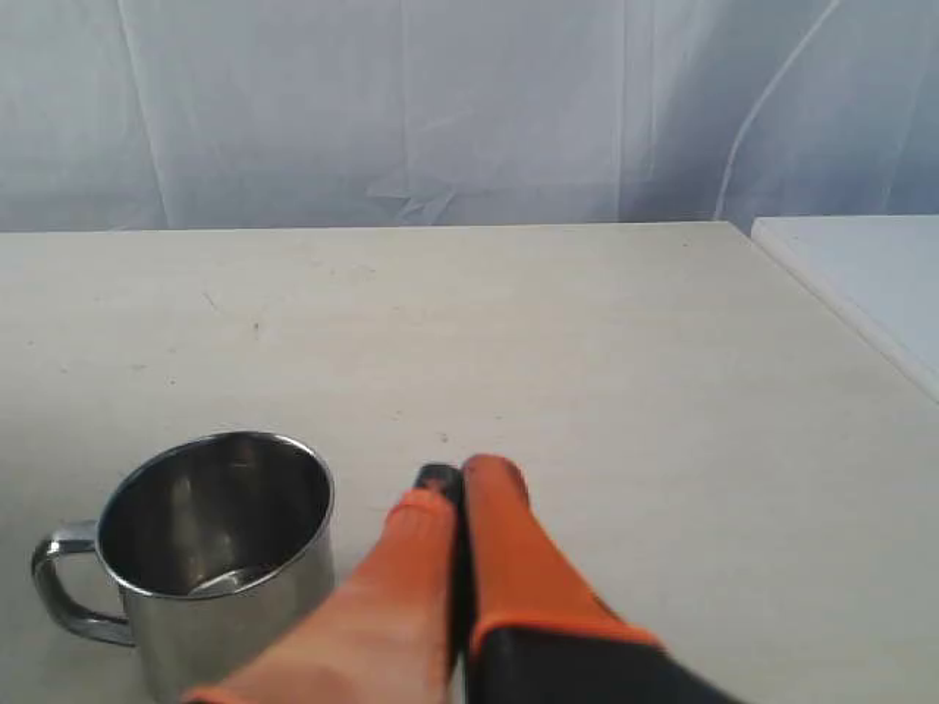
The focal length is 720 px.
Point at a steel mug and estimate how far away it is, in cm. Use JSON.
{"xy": [206, 552], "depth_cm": 32.2}
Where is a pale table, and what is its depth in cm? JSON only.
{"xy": [618, 338], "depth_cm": 54.0}
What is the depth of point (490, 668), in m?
0.064
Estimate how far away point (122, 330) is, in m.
0.530
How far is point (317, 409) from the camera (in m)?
0.454
